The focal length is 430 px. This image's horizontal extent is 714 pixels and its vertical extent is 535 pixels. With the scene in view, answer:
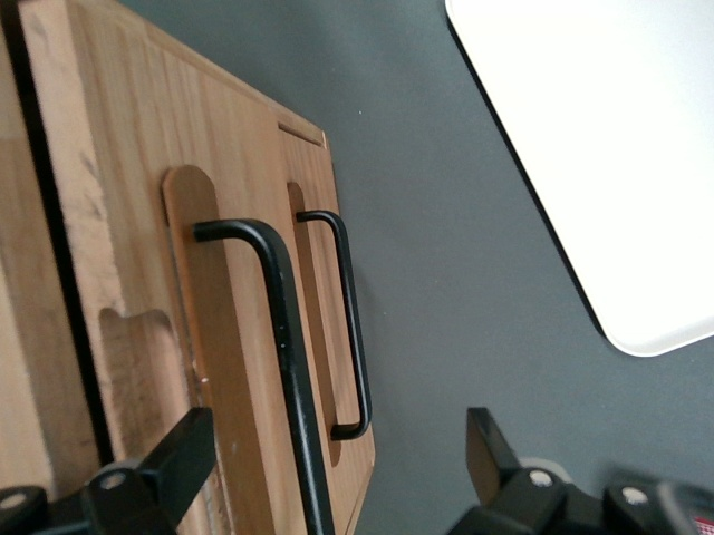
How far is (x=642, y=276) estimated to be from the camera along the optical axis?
0.377 metres

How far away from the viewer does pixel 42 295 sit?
12.3 centimetres

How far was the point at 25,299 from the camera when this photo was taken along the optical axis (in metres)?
0.118

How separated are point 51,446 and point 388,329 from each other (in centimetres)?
33.2

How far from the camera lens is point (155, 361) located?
0.147 metres

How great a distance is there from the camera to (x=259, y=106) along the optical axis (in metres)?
0.259

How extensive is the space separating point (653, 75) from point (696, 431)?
0.318 m

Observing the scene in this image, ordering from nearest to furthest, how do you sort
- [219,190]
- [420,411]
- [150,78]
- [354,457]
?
[150,78] < [219,190] < [354,457] < [420,411]

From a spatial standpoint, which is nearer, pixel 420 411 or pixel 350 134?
pixel 350 134

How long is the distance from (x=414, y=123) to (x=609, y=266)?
218 mm

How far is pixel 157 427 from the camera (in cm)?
14.5

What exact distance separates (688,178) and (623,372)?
0.587 feet

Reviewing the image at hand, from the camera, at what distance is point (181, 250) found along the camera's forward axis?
0.162m

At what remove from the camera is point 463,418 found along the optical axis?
1.408ft

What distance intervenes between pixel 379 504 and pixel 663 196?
40.9 cm

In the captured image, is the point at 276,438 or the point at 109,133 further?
the point at 276,438

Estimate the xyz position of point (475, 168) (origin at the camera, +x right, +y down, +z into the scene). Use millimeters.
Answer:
(103, -90, 390)

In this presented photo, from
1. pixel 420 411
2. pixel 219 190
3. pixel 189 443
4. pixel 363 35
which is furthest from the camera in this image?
pixel 420 411

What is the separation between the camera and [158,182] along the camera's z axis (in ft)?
0.514

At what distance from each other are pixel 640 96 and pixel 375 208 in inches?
9.62

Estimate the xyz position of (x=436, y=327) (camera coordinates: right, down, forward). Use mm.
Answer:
(73, 58, 420)

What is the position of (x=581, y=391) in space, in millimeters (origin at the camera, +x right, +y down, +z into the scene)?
(207, 117, 402)

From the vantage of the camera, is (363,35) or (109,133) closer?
(109,133)
